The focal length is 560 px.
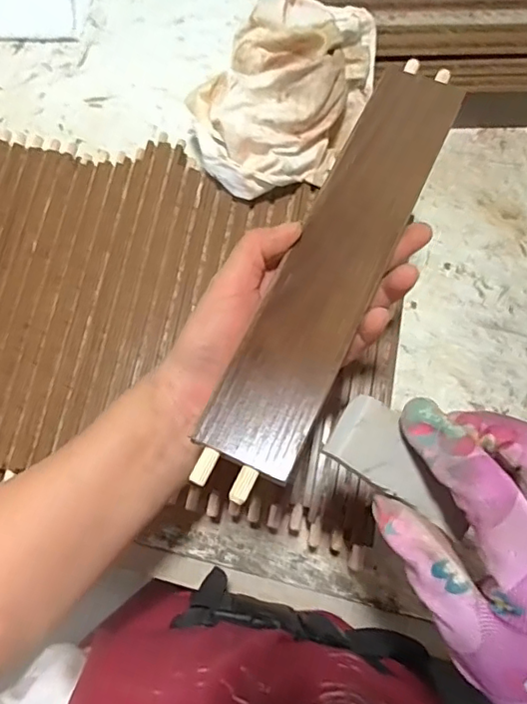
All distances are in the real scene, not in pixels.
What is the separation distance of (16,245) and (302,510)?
30.8 cm

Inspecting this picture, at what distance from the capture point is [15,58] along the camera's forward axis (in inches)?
21.99

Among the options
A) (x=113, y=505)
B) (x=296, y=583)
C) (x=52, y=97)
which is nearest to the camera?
(x=113, y=505)

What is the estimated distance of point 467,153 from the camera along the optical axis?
0.522 metres

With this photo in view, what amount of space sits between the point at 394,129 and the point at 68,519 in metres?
0.278

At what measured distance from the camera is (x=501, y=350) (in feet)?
1.548

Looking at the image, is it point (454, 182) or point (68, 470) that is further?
point (454, 182)

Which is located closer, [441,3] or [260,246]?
[260,246]

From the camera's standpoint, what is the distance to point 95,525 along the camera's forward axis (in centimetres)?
28.0

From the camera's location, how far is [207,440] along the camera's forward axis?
0.256m

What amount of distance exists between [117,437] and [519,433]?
7.39 inches

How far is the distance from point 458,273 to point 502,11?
239 mm

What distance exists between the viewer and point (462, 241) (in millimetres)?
498

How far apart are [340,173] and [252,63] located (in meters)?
0.219

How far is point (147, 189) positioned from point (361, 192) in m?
0.224

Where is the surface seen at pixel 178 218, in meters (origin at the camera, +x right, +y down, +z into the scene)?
(-0.070, -0.109, 0.454)

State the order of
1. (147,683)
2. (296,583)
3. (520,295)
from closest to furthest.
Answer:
(147,683)
(296,583)
(520,295)

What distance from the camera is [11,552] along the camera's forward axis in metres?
0.269

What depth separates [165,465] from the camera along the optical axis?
0.288 meters

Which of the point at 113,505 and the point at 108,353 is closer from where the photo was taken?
the point at 113,505

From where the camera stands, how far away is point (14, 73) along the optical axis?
1.818 feet

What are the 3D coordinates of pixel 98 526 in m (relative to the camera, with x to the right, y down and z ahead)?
(-0.084, 0.088, 0.280)

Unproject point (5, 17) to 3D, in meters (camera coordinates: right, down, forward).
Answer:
(-0.264, -0.342, 0.568)
